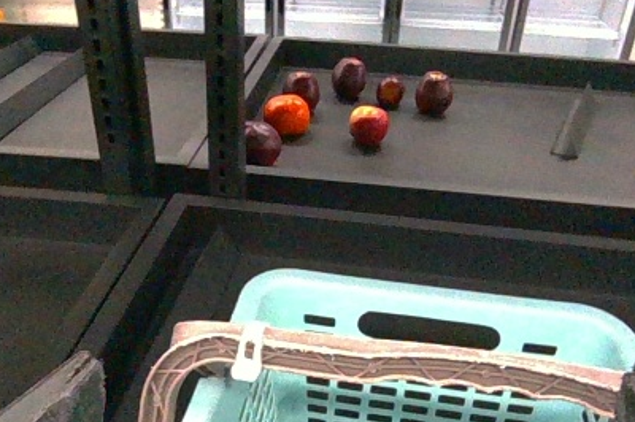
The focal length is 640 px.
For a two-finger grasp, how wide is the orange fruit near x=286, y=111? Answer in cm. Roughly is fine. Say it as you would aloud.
Nine centimetres
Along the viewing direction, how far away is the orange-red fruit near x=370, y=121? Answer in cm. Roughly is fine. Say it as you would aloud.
One hundred twenty-one centimetres
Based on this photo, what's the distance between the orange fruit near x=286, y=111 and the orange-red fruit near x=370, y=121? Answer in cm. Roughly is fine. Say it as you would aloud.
Sixteen centimetres
